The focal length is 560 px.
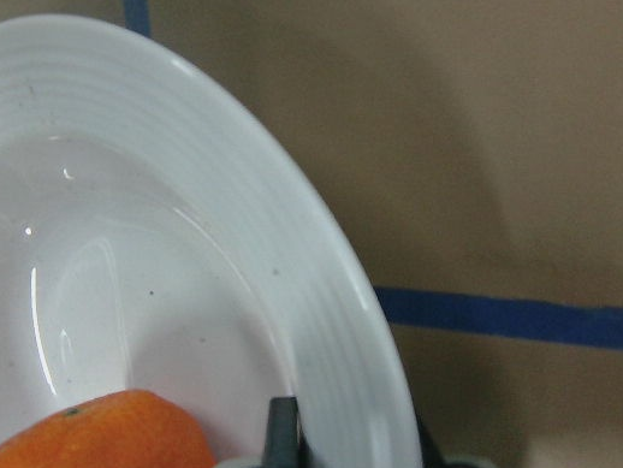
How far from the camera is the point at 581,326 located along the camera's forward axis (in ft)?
0.408

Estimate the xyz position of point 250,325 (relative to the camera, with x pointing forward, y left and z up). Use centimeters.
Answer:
(15.7, 1.7, -2.6)

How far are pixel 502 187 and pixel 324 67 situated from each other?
0.172ft

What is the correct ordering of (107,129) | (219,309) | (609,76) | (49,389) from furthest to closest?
(49,389)
(219,309)
(107,129)
(609,76)

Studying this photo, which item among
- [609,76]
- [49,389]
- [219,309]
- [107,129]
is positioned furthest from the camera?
[49,389]

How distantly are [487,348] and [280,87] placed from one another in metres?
0.084

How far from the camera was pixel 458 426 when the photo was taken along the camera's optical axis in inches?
5.59

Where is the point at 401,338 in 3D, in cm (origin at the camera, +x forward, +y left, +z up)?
(14.5, -2.3, -2.7)

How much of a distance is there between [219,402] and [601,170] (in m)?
0.123

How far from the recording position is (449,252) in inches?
5.29

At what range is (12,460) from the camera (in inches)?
5.75

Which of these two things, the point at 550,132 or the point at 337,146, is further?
the point at 337,146

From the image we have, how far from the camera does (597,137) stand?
0.380ft

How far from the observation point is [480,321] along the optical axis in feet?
0.440

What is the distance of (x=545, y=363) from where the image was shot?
0.129 m

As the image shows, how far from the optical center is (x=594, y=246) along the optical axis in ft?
0.394

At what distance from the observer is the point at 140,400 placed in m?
0.169

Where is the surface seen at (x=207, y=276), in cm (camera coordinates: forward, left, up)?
(16.1, 3.0, -1.2)

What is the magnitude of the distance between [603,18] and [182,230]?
0.115 m

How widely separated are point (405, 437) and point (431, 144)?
0.065 meters

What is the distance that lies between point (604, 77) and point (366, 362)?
7.4cm

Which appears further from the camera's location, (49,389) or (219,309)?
(49,389)

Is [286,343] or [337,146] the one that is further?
[337,146]
